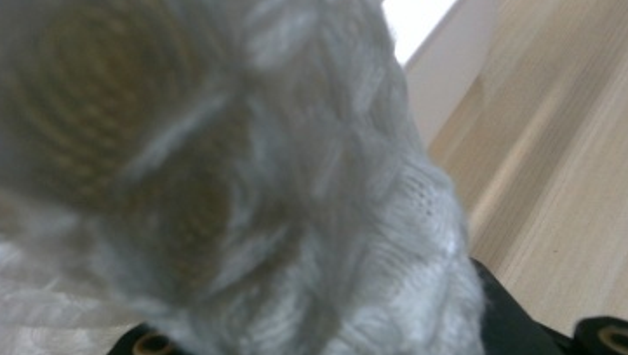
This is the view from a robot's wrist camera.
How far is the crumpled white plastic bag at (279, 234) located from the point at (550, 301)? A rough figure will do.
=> It's about 5 in.
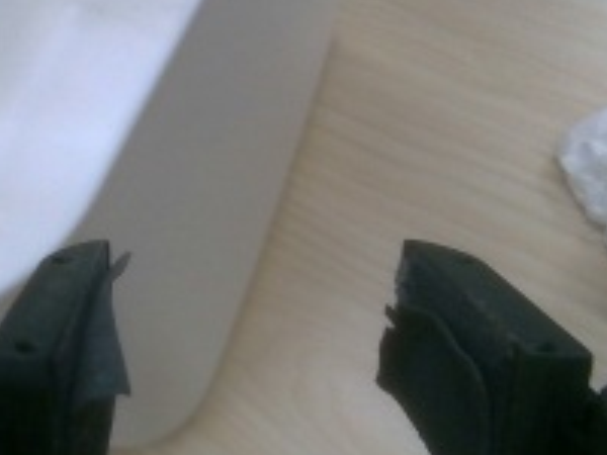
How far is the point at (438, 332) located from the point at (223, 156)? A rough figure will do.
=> It's about 5 in.
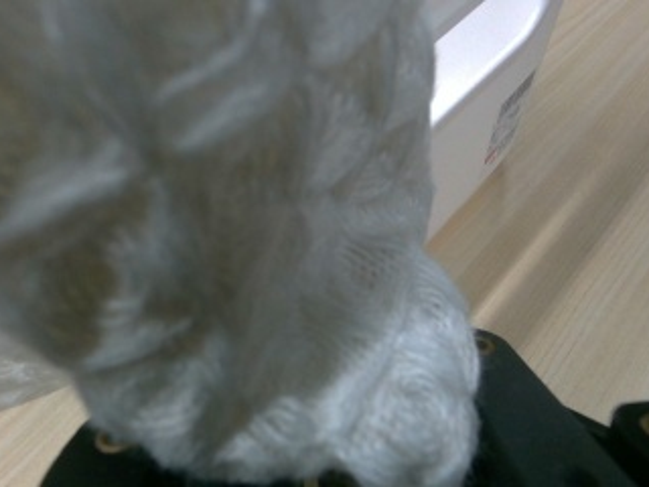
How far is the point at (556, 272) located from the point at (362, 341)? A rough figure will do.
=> It's about 6 in.
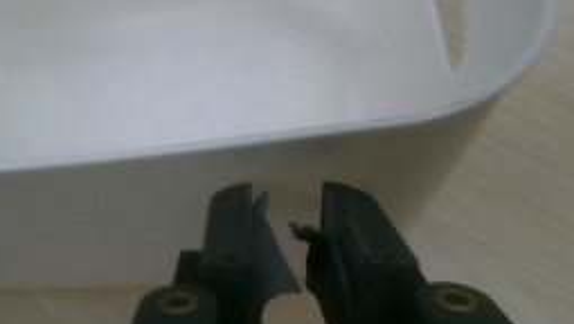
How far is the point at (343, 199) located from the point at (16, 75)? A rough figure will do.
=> It's about 10 in.
